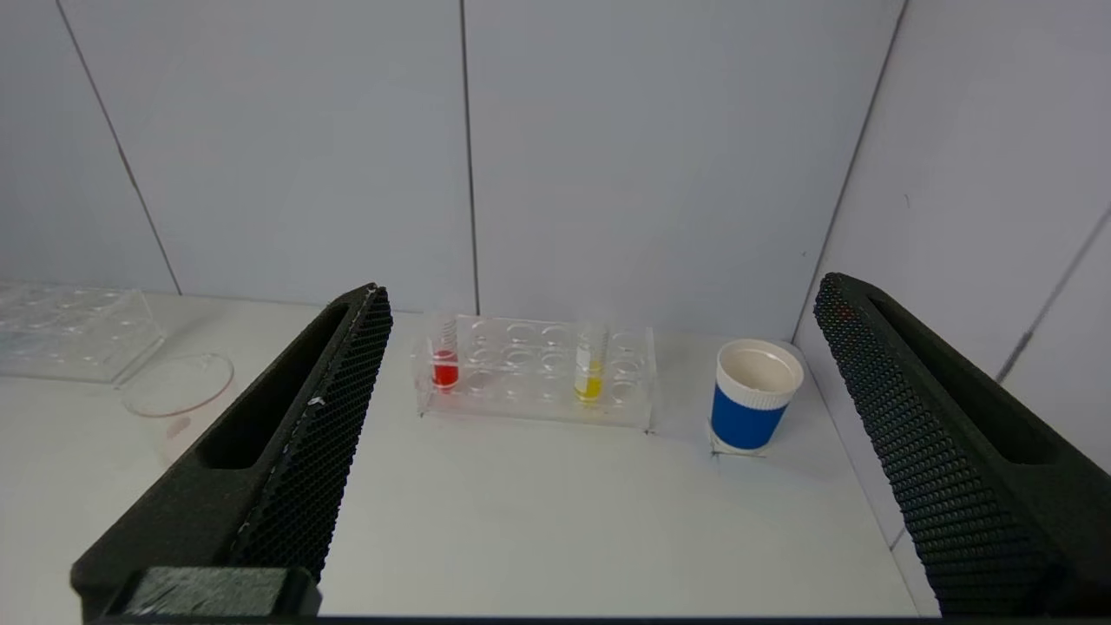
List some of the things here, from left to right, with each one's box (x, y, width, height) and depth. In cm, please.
clear plastic tube rack: [412, 314, 244, 117], 53.7 cm
tube with red liquid: [432, 314, 27, 78], 56.1 cm
tube with yellow liquid: [575, 323, 34, 80], 52.8 cm
blue and white cup: [710, 339, 94, 114], 53.0 cm

